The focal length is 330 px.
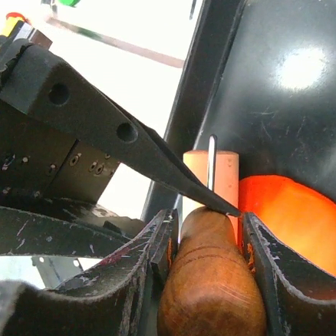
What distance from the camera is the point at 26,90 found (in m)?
0.115

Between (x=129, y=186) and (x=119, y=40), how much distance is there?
15.3 cm

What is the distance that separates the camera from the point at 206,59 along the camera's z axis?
0.249 m

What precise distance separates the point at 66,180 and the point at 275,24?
165 mm

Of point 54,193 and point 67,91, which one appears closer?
point 67,91

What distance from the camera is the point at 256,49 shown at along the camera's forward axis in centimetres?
22.9

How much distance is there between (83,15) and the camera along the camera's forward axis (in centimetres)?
41.3

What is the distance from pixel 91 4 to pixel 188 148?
0.755ft

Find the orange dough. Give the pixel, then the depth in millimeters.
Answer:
[300,225], 199 millimeters

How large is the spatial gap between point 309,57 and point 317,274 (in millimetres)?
166

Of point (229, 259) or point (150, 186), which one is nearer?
point (229, 259)

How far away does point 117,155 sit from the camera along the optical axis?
143 mm

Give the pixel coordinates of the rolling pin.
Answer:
(212,292)

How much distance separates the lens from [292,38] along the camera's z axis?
0.677 ft

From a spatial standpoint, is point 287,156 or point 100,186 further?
point 287,156

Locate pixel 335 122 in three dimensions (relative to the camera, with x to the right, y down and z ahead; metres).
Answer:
(0.101, -0.028, 0.188)

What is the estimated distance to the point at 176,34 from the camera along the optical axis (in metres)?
0.290

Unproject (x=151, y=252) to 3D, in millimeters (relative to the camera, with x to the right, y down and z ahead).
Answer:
(-4, 24, 97)

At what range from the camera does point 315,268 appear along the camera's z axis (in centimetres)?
7.6
